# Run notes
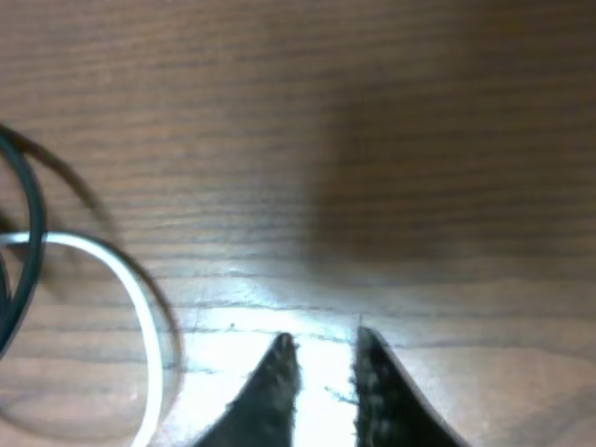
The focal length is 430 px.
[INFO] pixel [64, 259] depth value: 14.4 centimetres
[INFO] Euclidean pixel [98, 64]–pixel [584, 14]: 14.3 centimetres
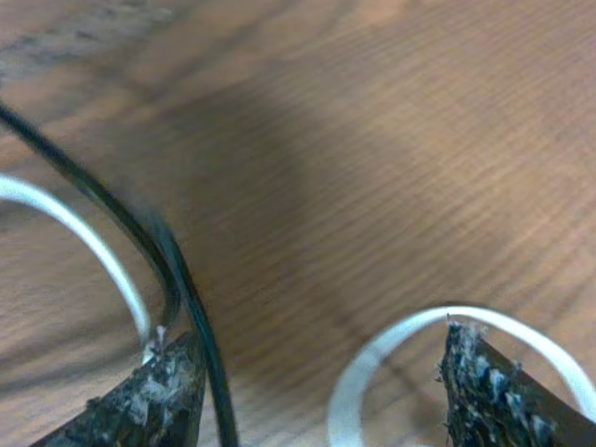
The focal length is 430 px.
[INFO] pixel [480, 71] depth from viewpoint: 20.7 centimetres
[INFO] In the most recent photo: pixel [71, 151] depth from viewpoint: 17.6 centimetres
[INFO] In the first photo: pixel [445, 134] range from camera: 12.3 centimetres
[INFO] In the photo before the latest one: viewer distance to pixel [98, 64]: 13.5 centimetres
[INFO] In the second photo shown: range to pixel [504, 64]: 21.0 centimetres
